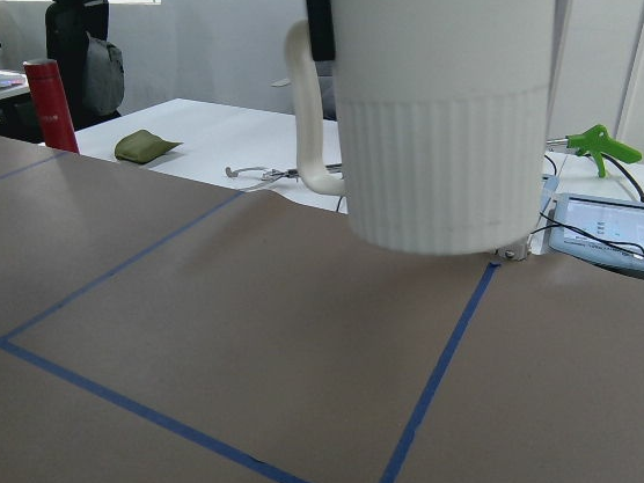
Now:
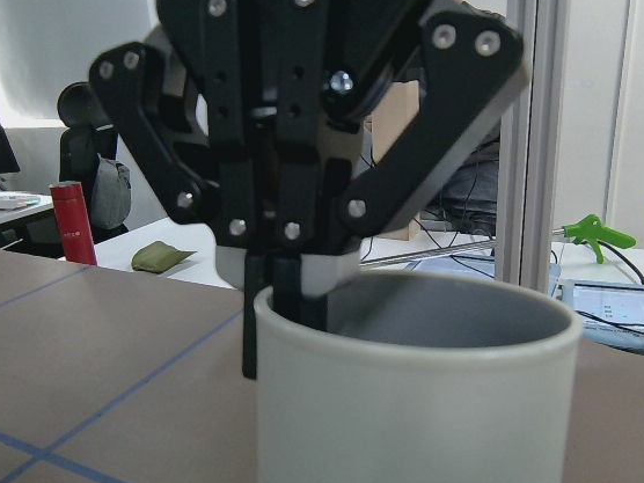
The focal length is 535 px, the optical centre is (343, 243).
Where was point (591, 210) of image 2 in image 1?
[600, 120]
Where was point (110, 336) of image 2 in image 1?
[79, 226]
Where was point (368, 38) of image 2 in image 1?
moved
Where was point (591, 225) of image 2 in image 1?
[597, 136]
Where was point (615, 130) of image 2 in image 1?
[640, 34]
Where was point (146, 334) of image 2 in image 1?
[116, 226]
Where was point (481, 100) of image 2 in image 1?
moved
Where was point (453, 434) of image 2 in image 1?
moved
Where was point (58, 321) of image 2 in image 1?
[27, 208]
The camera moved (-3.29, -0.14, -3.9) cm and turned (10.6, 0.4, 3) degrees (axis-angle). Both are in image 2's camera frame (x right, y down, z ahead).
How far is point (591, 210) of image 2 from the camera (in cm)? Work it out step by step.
In image 1: (600, 120)
Lens distortion: small
Corrected for the turn = (600, 120) rotated by (-10.6, -0.4, -3) degrees = (585, 209)
Shift in x = 585 - 591 = -6 px, too small to triangulate
Estimated depth ≈ 239.8 cm
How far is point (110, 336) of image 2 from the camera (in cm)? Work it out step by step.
In image 1: (79, 226)
Lens distortion: small
Corrected for the turn = (79, 226) rotated by (-10.6, -0.4, -3) degrees = (73, 340)
Shift in x = 73 - 110 = -37 px
Pixels from centre = 73 - 343 = -270 px
Depth = (focal length · move right - pixels from centre · move ahead) / shift = (535 · (-3.29) - (-270) · (-3.9)) / (-37) = (-1760.15 - 1053) / (-37) = -2813.15 / (-37) = 76.0 cm
